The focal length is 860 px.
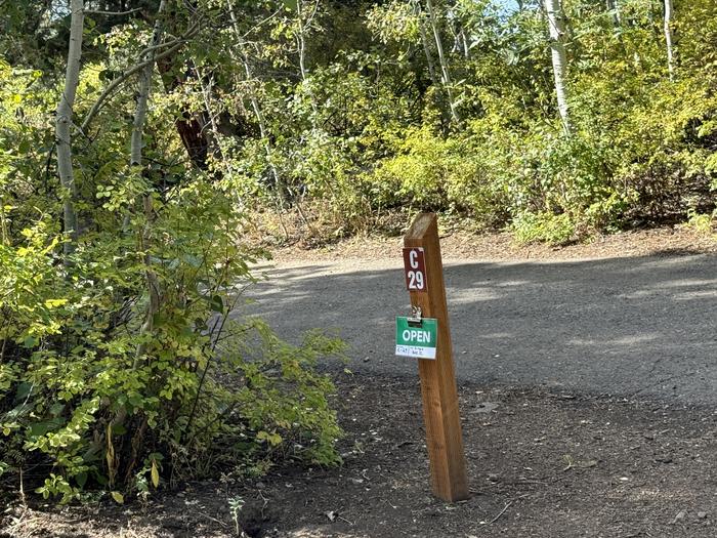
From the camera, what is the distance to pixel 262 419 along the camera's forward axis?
14.3ft

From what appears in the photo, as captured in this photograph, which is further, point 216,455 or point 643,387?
point 643,387

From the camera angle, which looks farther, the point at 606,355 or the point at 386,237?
the point at 386,237

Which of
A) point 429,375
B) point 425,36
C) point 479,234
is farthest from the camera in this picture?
point 425,36

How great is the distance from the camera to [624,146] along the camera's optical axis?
9875mm

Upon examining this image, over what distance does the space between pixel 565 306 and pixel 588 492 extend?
3741mm

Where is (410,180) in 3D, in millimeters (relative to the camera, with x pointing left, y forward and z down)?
(-722, 12070, -1230)

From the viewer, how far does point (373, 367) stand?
6.37m

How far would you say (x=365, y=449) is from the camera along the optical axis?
4.70 m

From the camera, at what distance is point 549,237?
10320 millimetres

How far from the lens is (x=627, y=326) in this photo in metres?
6.62

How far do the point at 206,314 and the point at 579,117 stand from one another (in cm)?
746

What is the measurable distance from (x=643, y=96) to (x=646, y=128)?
60cm

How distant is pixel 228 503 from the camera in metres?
3.86

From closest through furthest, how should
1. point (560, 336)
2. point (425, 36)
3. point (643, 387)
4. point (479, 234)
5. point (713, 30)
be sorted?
1. point (643, 387)
2. point (560, 336)
3. point (713, 30)
4. point (479, 234)
5. point (425, 36)

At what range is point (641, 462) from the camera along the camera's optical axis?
4.18 metres

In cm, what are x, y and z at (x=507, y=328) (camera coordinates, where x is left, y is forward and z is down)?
(-121, 704, 48)

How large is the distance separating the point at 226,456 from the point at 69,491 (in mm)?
912

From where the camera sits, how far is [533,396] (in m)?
5.34

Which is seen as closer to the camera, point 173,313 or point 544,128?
point 173,313

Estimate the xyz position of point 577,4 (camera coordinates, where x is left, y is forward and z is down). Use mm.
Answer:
(-4143, 16375, -5007)

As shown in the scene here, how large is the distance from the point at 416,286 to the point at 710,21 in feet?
25.8

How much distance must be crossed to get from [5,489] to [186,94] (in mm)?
10458
